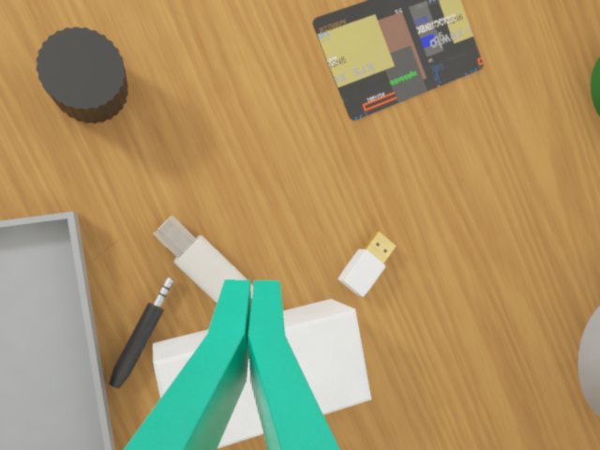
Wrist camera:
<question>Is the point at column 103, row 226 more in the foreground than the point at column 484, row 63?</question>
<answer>Yep</answer>
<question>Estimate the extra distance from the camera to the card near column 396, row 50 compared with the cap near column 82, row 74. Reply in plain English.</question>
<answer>Around 6.9 centimetres, I think.</answer>
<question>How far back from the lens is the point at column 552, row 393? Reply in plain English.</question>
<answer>That's 28.9 centimetres.</answer>
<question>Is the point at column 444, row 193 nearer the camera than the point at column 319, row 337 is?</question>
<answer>Nope</answer>
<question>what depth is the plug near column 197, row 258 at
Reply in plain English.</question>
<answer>About 21.8 centimetres from the camera.</answer>
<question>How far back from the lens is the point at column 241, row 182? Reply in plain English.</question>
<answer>Close to 23.7 centimetres.</answer>
